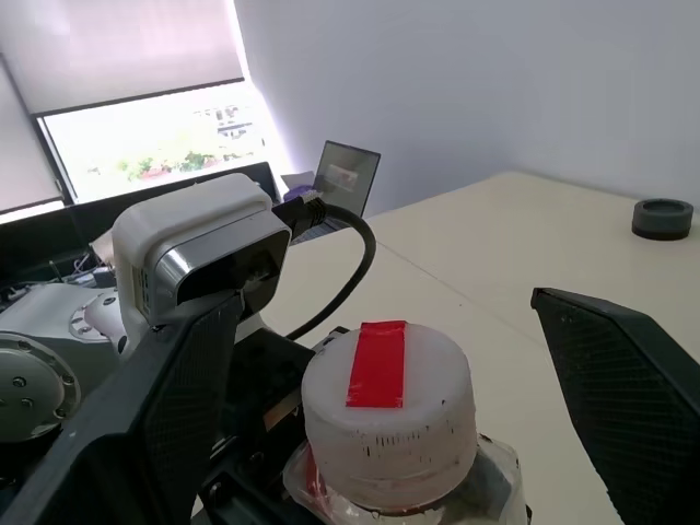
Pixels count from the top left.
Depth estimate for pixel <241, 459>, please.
14.0 cm
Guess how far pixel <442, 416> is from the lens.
8.3 cm
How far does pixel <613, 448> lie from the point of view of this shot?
7.4 cm
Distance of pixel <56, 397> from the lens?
21.0 cm
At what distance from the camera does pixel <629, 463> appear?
7.0 cm
